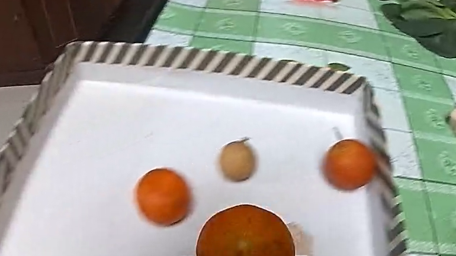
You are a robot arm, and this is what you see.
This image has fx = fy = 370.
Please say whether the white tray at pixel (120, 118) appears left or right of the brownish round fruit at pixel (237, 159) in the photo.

left

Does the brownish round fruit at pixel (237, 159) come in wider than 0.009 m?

Yes.

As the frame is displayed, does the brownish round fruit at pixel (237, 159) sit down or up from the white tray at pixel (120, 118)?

down

